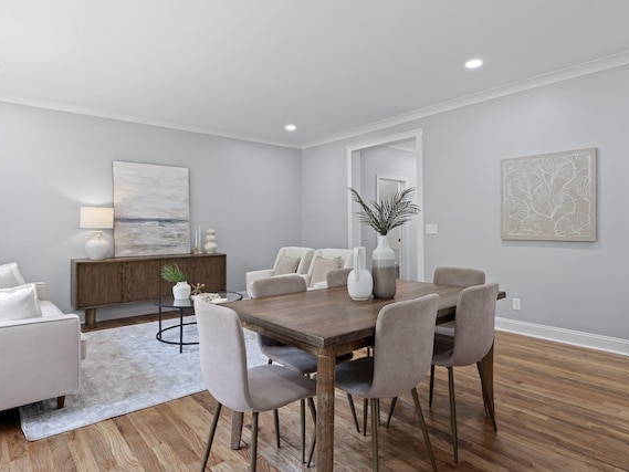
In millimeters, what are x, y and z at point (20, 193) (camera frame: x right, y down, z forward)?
(-3278, -469, 4473)

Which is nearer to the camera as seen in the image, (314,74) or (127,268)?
(314,74)

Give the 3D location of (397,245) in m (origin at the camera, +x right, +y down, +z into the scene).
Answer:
(1.50, 0.18, 7.06)

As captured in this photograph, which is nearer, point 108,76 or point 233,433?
point 233,433

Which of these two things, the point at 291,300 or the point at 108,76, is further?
the point at 108,76

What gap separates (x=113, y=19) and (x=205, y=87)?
4.50ft

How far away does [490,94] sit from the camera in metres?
4.17

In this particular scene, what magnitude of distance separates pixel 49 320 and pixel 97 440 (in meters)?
0.78

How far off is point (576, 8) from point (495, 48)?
0.64m

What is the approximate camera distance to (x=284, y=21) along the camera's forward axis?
276cm

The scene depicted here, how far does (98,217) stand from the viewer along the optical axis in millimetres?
4649

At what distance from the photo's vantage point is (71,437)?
87.7 inches

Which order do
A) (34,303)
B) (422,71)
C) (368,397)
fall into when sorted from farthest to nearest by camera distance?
(422,71) > (34,303) > (368,397)

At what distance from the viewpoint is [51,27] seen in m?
2.86

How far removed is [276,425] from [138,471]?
680 mm

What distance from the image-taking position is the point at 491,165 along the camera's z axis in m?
4.22

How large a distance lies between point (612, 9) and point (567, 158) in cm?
137

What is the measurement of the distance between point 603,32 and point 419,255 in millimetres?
2795

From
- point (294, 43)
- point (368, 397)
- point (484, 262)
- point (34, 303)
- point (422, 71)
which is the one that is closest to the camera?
point (368, 397)

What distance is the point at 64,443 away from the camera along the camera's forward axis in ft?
7.08

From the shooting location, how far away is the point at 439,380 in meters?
2.96

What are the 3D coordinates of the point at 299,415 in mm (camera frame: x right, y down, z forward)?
(-95, 1123, 2470)

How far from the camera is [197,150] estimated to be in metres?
5.72
